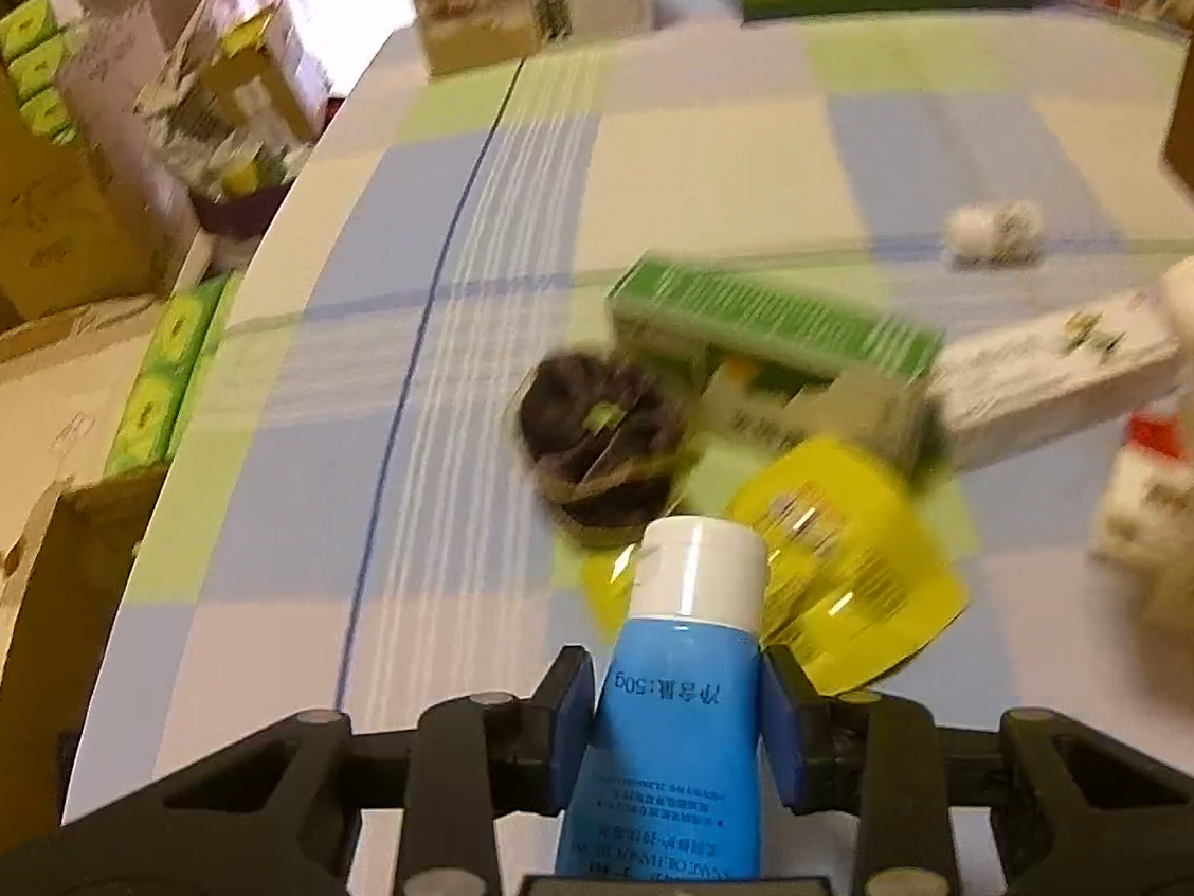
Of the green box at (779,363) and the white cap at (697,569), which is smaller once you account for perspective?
The white cap

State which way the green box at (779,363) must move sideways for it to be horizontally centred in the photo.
Left

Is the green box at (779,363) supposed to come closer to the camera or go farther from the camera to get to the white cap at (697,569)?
Closer

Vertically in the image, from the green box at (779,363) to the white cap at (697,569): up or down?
Down

